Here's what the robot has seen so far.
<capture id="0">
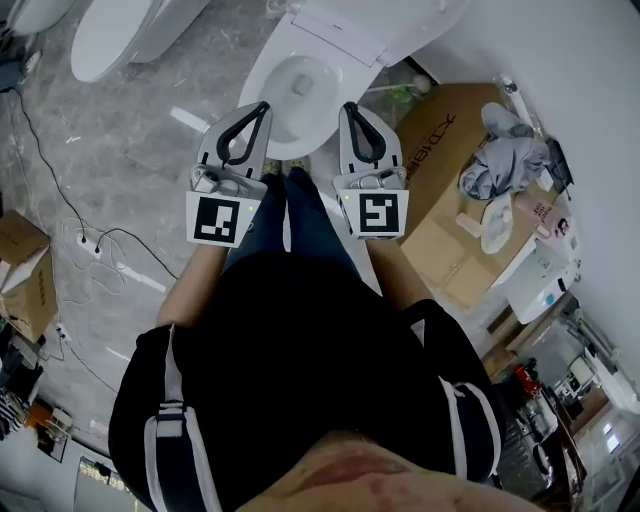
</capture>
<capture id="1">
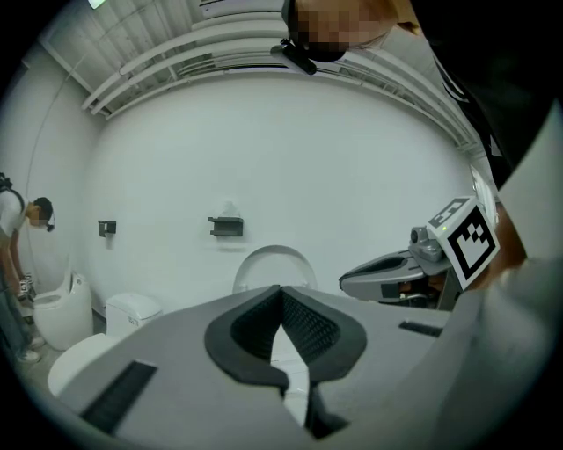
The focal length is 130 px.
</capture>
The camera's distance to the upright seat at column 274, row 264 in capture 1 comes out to 56.6 centimetres.
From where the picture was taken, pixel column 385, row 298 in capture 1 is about 12.1 centimetres away.
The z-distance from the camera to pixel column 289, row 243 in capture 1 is 76.9 centimetres.
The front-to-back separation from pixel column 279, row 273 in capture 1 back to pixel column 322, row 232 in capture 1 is 23.0 centimetres.
